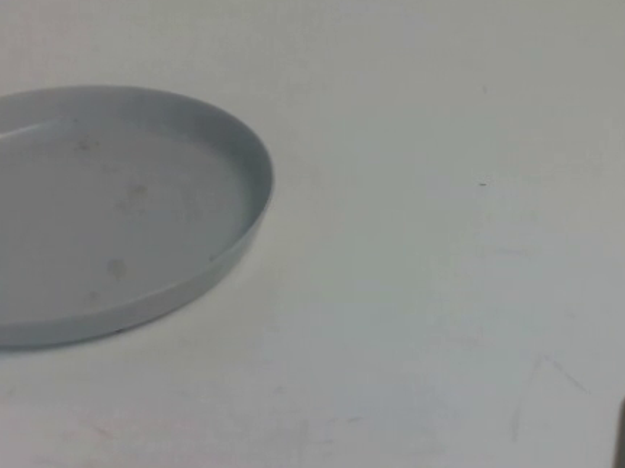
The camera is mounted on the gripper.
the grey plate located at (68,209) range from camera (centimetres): 36.7
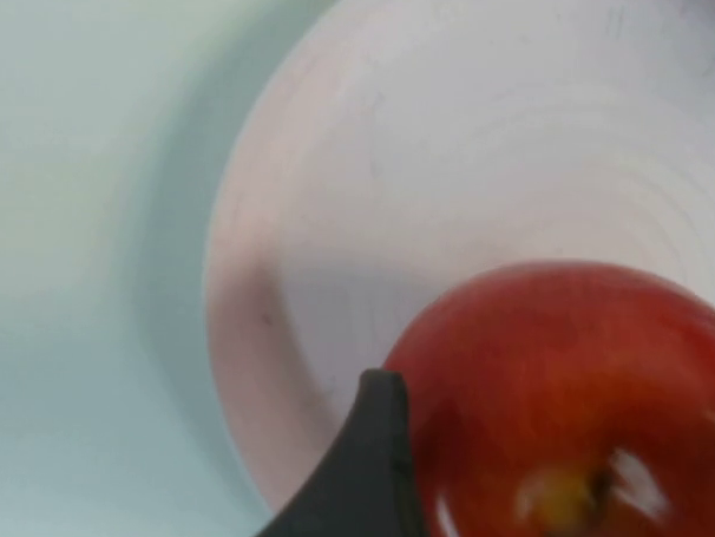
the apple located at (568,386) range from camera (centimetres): 12.2
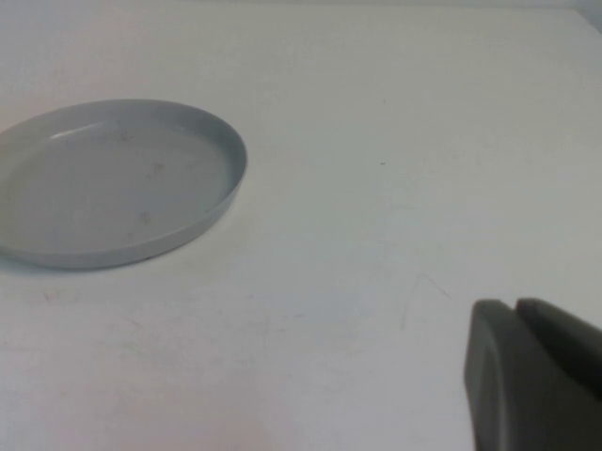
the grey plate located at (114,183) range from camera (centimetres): 35.9
